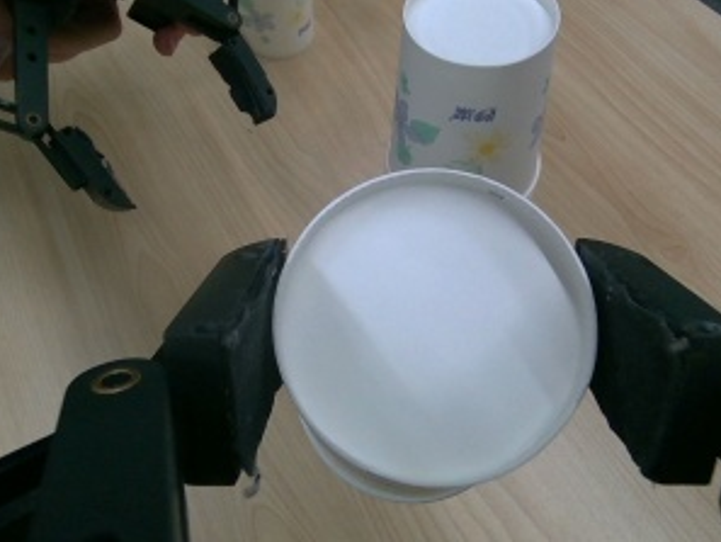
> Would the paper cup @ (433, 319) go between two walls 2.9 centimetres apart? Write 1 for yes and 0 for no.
0
